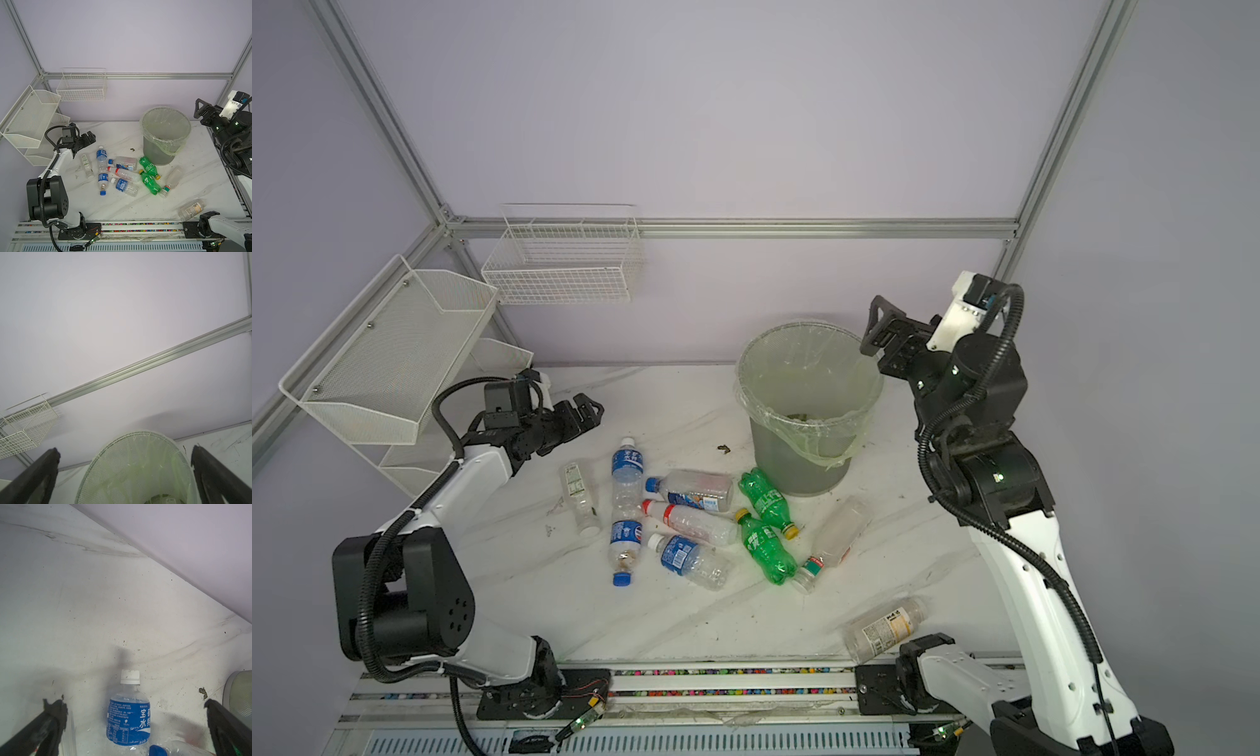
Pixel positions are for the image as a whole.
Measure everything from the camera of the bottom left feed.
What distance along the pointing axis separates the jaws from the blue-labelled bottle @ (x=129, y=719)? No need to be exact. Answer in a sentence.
In the pointing direction, the distance still to close between the jaws and the blue-labelled bottle @ (x=129, y=719) is 0.05 m.
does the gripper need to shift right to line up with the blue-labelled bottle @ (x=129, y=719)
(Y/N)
N
